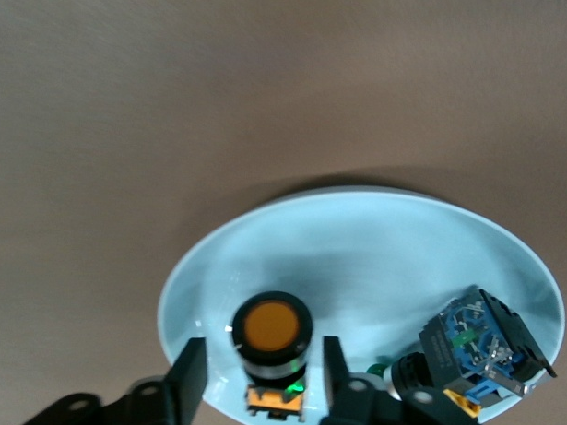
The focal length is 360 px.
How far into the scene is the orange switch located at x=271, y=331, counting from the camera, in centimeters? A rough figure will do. 15 cm
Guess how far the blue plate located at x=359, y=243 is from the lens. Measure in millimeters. 154 mm
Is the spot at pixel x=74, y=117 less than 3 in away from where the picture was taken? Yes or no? no
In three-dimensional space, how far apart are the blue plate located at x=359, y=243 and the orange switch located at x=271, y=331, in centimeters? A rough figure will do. 5 cm
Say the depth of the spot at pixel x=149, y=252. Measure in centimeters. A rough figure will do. 17 cm
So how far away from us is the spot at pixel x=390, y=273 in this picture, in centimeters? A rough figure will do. 16 cm
